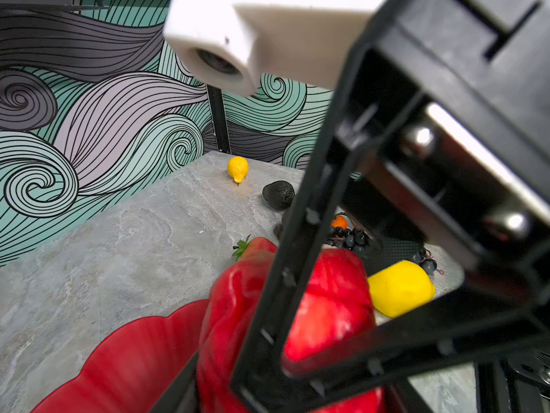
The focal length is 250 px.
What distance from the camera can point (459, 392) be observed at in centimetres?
25.1

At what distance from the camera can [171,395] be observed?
0.067 meters

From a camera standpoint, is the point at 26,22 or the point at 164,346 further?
the point at 26,22

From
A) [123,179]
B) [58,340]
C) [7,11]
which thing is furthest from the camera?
[123,179]

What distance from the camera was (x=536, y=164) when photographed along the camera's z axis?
3.8cm

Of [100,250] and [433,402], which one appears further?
[100,250]

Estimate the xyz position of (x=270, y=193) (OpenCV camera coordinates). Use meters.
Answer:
(-0.008, -0.023, 0.523)

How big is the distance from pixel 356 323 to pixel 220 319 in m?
0.040

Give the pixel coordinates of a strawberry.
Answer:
[254, 246]

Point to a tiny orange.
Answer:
(339,222)

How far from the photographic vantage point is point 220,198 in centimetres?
59.0

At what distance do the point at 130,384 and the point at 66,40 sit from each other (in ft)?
1.861

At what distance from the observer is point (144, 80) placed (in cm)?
63.1

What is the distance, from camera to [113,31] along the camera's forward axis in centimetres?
55.3

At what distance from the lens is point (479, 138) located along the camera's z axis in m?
0.040

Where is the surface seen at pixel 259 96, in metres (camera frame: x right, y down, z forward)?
(-0.042, -0.296, 0.740)

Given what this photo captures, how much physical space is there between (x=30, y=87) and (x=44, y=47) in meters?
0.072

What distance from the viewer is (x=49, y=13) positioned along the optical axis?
0.468 m

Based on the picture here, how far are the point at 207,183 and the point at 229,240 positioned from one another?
0.234 m
